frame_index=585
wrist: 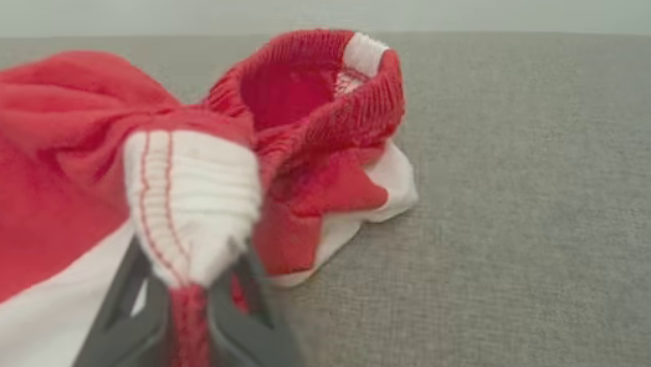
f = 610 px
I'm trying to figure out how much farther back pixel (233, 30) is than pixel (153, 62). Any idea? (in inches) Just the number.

8.8

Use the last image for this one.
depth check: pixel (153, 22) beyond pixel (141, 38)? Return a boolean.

True

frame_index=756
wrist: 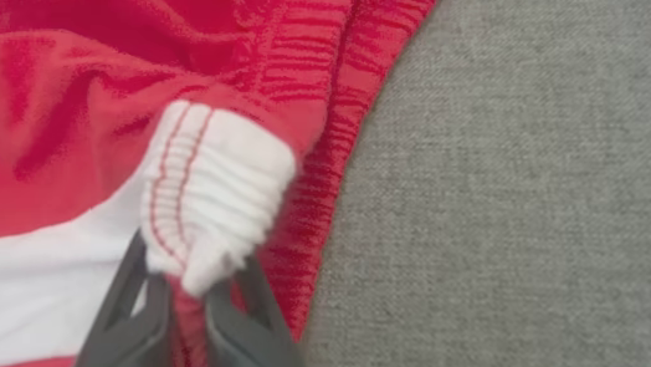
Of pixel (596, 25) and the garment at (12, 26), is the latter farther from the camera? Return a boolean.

False

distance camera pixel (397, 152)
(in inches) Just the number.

5.4

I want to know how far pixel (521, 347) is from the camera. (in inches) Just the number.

4.4

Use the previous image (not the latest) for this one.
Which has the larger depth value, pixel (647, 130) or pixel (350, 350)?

pixel (647, 130)

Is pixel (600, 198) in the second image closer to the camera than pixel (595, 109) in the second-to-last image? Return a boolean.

True

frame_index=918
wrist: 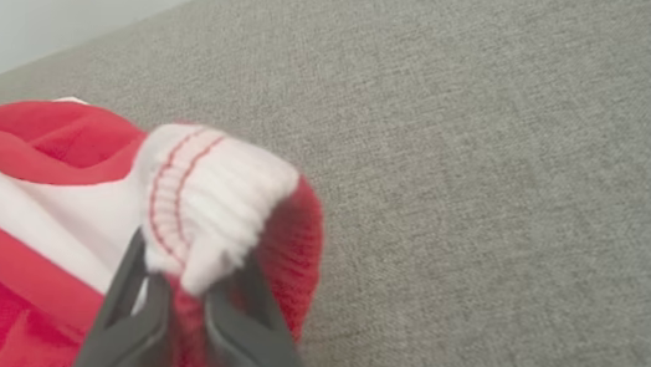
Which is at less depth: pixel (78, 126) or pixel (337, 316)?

pixel (337, 316)

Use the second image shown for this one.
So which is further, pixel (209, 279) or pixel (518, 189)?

pixel (518, 189)

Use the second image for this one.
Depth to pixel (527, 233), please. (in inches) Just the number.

4.9

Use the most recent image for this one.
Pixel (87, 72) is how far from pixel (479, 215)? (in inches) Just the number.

8.7

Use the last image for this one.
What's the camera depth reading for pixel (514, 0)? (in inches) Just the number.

8.9

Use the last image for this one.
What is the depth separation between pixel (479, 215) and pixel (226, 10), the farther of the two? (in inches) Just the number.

5.8

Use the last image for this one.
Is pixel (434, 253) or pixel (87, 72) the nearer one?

pixel (434, 253)

